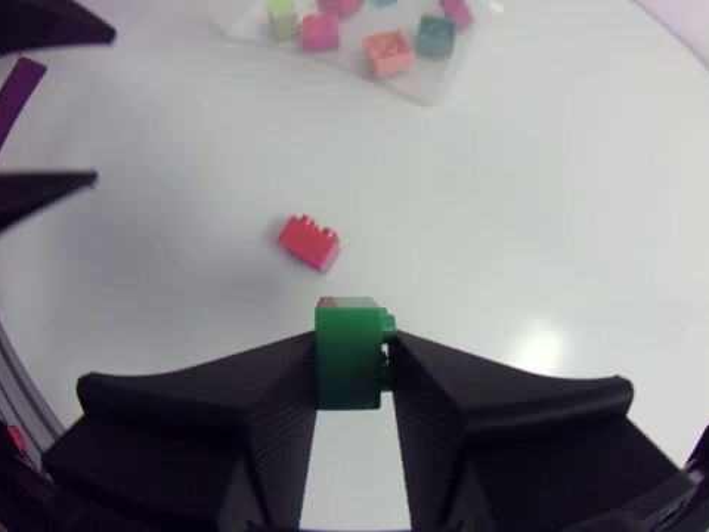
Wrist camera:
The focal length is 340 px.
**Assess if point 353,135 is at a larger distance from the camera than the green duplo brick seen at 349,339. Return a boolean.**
True

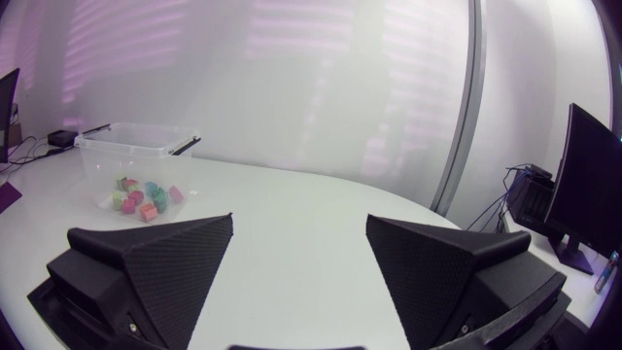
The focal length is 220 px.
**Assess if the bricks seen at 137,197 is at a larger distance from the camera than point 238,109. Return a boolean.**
False

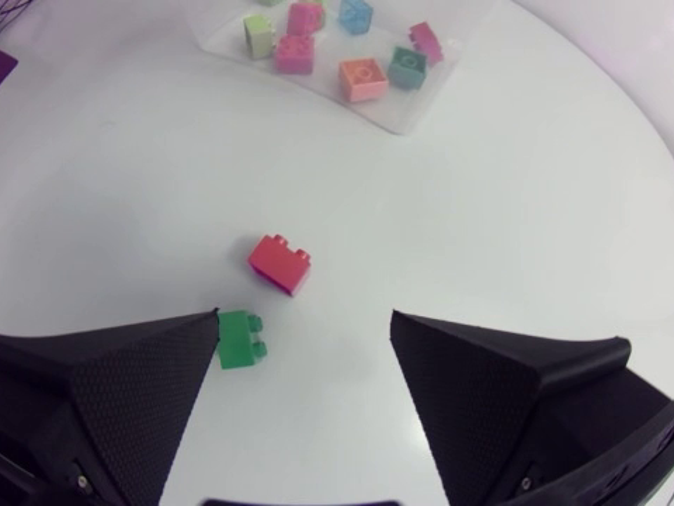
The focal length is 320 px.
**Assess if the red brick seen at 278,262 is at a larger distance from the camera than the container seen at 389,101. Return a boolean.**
False

